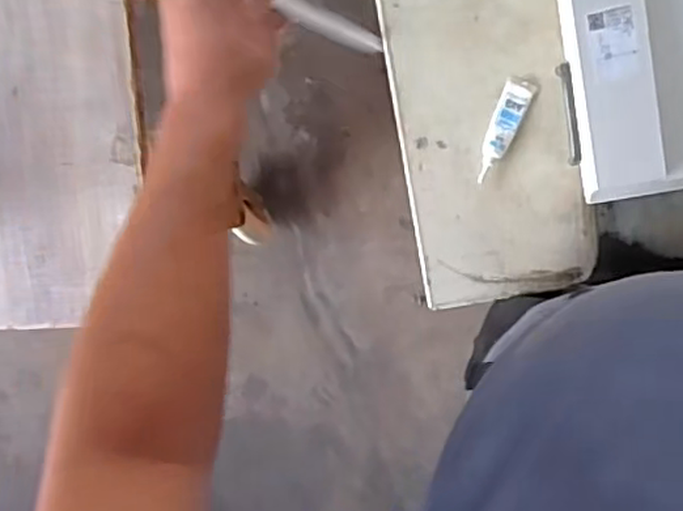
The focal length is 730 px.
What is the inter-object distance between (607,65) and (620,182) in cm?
9.6

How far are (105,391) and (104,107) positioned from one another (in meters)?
0.468

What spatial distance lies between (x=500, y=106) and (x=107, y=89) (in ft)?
1.288

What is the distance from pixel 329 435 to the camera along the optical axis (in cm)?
149.4

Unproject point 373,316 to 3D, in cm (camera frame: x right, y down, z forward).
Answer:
(7.2, 12.8, 148.3)

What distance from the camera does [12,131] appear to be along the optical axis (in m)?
0.811

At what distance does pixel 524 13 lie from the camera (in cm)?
68.8

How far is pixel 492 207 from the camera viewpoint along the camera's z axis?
0.713m

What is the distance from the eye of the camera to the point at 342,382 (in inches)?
58.49

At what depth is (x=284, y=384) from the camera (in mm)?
1497

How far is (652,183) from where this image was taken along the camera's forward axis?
1.974 feet

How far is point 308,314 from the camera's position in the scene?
1.467 meters

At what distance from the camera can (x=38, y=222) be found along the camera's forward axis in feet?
2.680

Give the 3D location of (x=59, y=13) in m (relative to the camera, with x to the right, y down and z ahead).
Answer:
(-0.270, -0.234, 0.780)

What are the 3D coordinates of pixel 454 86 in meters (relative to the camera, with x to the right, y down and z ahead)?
(0.112, -0.159, 0.706)

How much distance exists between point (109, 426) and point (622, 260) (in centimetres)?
50.7
